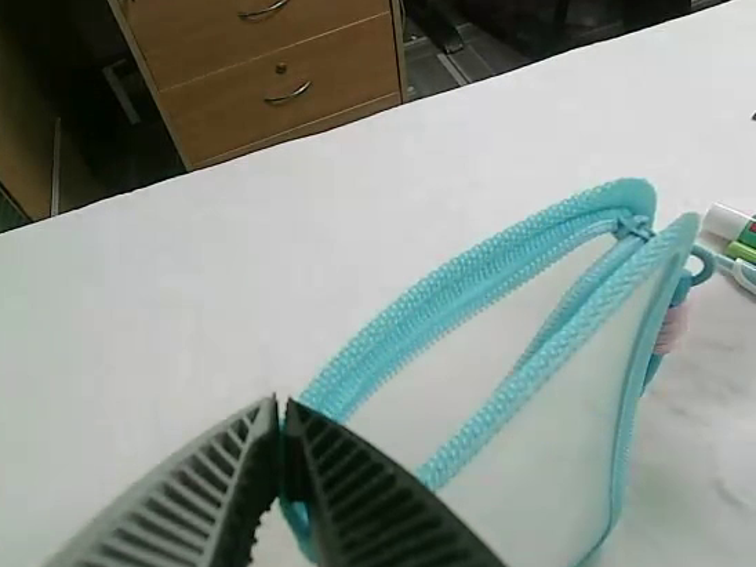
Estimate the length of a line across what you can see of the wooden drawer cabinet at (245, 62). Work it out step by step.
True span ≈ 67.8 cm
Edge pixels: (138, 62), (398, 62)
Span in pixels = 398 − 138 = 260 px
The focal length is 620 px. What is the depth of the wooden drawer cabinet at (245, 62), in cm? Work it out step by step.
Distance from the camera = focal length × true span / span in pixels = 620 × 67.8 / 260 = 161.7 cm
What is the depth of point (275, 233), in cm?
56.6
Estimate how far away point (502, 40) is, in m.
2.43
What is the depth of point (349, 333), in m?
0.47
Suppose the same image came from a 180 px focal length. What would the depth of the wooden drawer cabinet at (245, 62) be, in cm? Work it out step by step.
Distance from the camera = focal length × true span / span in pixels = 180 × 67.8 / 260 = 46.9 cm
